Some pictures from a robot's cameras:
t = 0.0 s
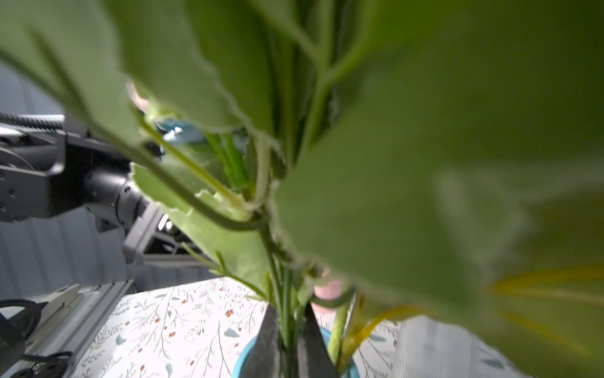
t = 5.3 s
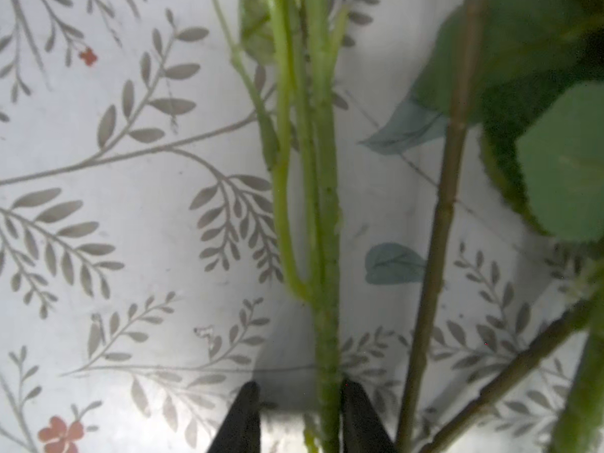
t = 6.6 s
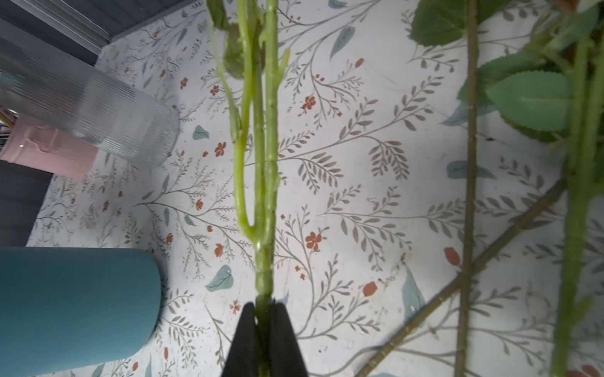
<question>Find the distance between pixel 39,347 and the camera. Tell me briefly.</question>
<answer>Pixel 39,347 sits about 0.167 meters away.</answer>
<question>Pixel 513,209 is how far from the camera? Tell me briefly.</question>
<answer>It's roughly 0.156 meters from the lens.</answer>
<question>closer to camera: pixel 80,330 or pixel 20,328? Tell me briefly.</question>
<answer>Pixel 20,328 sits closer.</answer>
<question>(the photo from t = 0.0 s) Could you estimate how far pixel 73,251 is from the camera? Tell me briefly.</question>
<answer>Somewhere near 0.526 meters.</answer>
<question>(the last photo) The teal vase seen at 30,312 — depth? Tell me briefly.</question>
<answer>Roughly 0.161 meters from the viewpoint.</answer>
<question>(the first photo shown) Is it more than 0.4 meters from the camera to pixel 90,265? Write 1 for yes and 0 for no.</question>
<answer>1</answer>
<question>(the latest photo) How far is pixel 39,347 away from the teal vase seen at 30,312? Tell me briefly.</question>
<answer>Close to 0.027 meters.</answer>
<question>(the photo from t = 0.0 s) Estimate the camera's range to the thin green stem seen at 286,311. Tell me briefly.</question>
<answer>0.077 meters.</answer>
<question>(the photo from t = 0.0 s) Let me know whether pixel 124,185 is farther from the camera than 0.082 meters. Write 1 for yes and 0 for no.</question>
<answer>1</answer>
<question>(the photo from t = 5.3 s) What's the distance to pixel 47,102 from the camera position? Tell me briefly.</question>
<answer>The depth is 0.084 meters.</answer>
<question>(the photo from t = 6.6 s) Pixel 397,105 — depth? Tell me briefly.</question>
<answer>Depth: 0.196 meters.</answer>
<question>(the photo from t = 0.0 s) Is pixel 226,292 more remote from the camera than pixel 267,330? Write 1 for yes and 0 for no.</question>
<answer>1</answer>
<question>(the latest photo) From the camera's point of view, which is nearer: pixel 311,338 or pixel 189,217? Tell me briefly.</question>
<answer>That would be pixel 311,338.</answer>
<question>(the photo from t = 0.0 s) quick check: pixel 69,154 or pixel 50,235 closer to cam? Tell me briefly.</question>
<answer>Looks like pixel 69,154.</answer>
